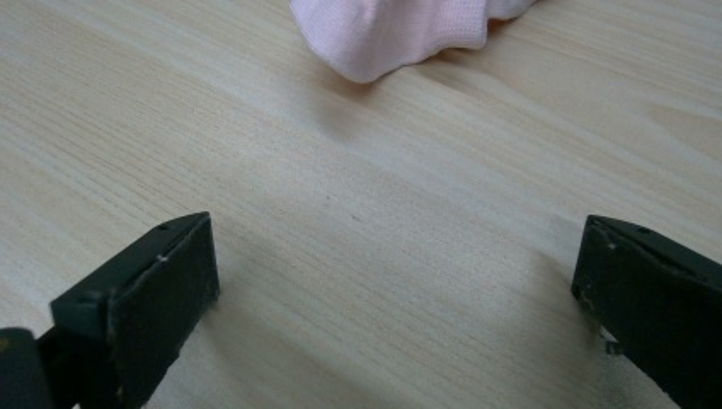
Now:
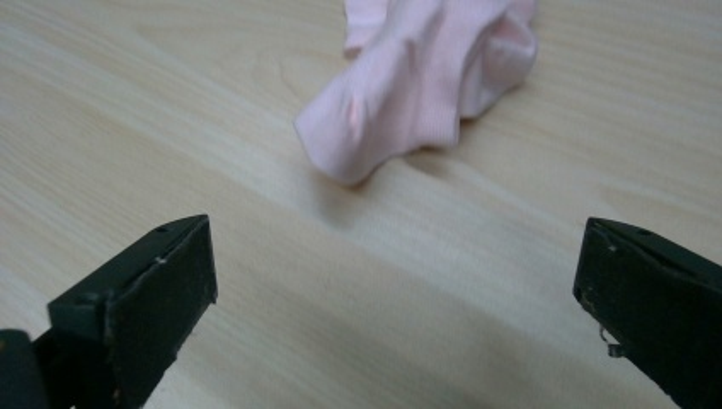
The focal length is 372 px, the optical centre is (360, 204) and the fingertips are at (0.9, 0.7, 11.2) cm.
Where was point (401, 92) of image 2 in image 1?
out of view
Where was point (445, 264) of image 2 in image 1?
[468, 182]
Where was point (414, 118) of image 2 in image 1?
[433, 14]
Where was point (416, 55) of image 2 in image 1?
out of view
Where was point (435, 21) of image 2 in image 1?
out of view
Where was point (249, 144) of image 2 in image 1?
[233, 48]
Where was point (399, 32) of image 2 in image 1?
out of view
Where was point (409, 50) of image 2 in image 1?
out of view
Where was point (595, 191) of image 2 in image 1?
[641, 109]
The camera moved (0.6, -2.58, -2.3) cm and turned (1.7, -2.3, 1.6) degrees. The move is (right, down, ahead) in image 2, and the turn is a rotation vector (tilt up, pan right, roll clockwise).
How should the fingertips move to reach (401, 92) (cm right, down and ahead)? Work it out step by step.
Same point in image 1: out of view, so can't triangulate
Depth: about 13.9 cm
Right of the camera = (x - centre x) * depth / focal length = (401 - 360) * 13.9 / 372 = 1.5 cm
Down from the camera = (y - centre y) * depth / focal length = (92 - 204) * 13.9 / 372 = -4.2 cm
Offset = (right, down, depth) - fingertips = (1.5, -4.2, 13.9) - (0.9, 0.7, 11.2) = (0.6, -4.9, 2.7) cm
If I closed now, would that point be between the fingertips? no
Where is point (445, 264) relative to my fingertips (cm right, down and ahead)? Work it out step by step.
Same point in image 1: (468, 182)
Lens distortion: small
Corrected for the turn = (468, 182) rotated by (-1.7, 2.3, -1.6) degrees = (484, 190)
Disparity in y = 190 - 264 = -74 px
Pixels from centre = 190 - 204 = -14 px
Depth = (focal length * move down - pixels from centre * move ahead) / disparity = (372 * (-2.58) - (-14) * (-2.3)) / (-74) = (-959.76 - 32.2) / (-74) = -991.96 / (-74) = 13.4 cm
Right of the camera = (x - centre x) * depth / focal length = (445 - 360) * 13.4 / 372 = 3.1 cm
Down from the camera = (y - centre y) * depth / focal length = (264 - 204) * 13.4 / 372 = 2.2 cm
Offset = (right, down, depth) - fingertips = (3.1, 2.2, 13.4) - (0.9, 0.7, 11.2) = (2.2, 1.5, 2.2) cm
If I closed now, would that point be between the fingertips? no
